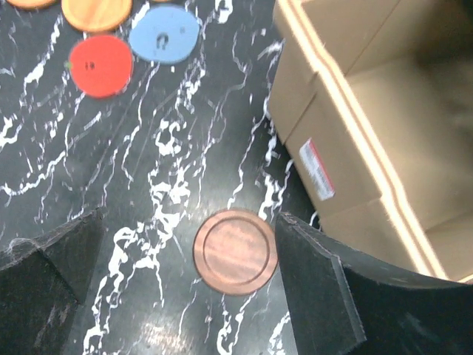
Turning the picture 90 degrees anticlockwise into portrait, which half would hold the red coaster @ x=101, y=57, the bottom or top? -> Bottom.
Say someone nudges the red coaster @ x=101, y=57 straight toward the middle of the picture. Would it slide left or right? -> Right.
